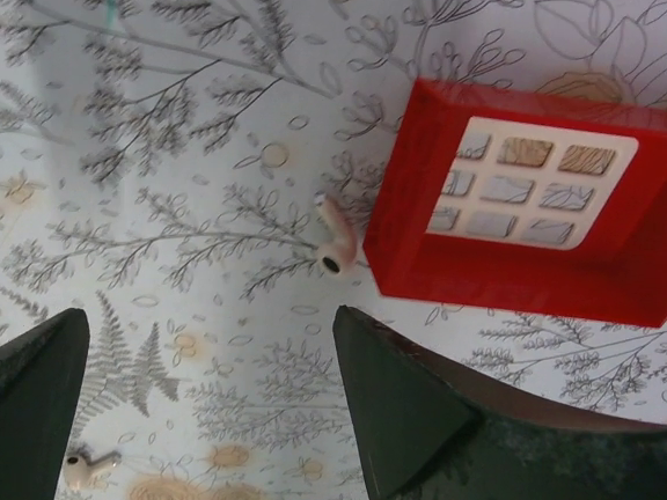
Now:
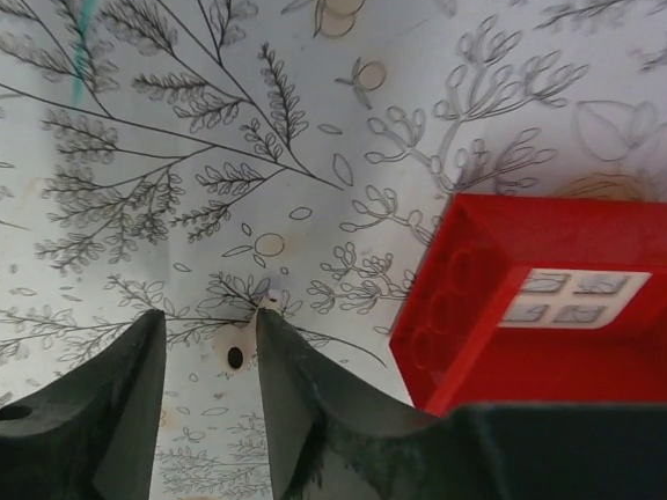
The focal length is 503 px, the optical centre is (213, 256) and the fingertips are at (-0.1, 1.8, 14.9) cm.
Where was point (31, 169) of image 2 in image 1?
[75, 88]
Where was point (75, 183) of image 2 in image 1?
[109, 99]
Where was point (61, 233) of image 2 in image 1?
[99, 147]
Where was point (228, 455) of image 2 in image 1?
[257, 394]
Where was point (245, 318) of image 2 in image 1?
[259, 234]
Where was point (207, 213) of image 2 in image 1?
[218, 125]
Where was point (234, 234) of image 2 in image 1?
[242, 145]
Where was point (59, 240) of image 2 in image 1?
[98, 154]
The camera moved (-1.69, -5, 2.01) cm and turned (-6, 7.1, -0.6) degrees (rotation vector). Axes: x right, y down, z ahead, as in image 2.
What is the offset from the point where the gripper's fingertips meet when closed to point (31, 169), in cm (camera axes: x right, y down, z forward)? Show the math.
Same point in image 1: (75, 88)
Lens distortion: small
Without the rotation = (75, 88) rotated by (6, -7.1, 0.6) degrees = (0, 16)
Disparity in y = 16 - 169 = -153 px
Pixels from centre = 16 - 256 = -240 px
Depth = (focal length * move down - pixels from centre * move ahead) / disparity = (503 * (-5) - (-240) * 2.01) / (-153) = (-2515 - (-482.4)) / (-153) = -2032.6 / (-153) = 13.3 cm
Right of the camera = (x - centre x) * depth / focal length = (31 - 213) * 13.3 / 503 = -4.8 cm
Down from the camera = (y - centre y) * depth / focal length = (169 - 256) * 13.3 / 503 = -2.3 cm
Offset = (right, down, depth) - fingertips = (-4.8, -2.3, 13.3) - (-0.1, 1.8, 14.9) = (-4.7, -4.1, -1.6) cm
Would the fingertips close on that exact spot? no
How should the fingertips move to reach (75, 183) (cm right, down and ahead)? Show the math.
Same point in image 1: (109, 99)
Lens distortion: small
Without the rotation = (109, 99) rotated by (6, -7.1, 0.6) degrees = (38, 31)
Disparity in y = 31 - 183 = -152 px
Pixels from centre = 31 - 256 = -225 px
Depth = (focal length * move down - pixels from centre * move ahead) / disparity = (503 * (-5) - (-225) * 2.01) / (-152) = (-2515 - (-452.25)) / (-152) = -2062.75 / (-152) = 13.6 cm
Right of the camera = (x - centre x) * depth / focal length = (75 - 213) * 13.6 / 503 = -3.7 cm
Down from the camera = (y - centre y) * depth / focal length = (183 - 256) * 13.6 / 503 = -2.0 cm
Offset = (right, down, depth) - fingertips = (-3.7, -2.0, 13.6) - (-0.1, 1.8, 14.9) = (-3.6, -3.8, -1.3) cm
Would the fingertips close on that exact spot? no
